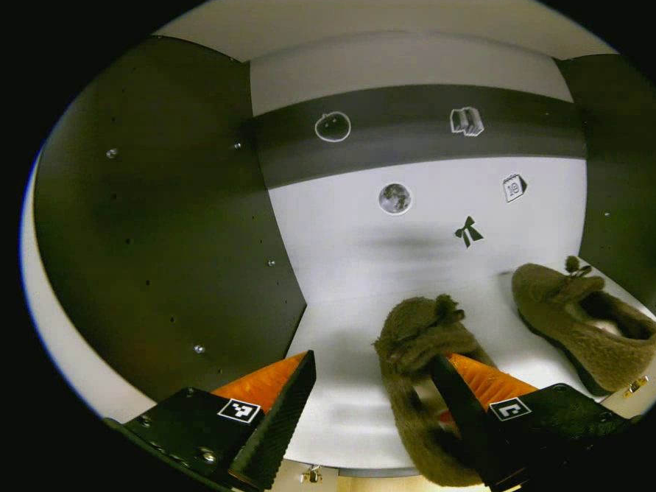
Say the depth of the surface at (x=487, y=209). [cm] 23.6
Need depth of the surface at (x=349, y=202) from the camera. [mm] 263
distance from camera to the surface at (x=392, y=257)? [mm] 282
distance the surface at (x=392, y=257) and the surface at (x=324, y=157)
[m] 0.159
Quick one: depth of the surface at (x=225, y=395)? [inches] 3.3
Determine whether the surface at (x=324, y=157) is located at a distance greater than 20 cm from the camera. Yes
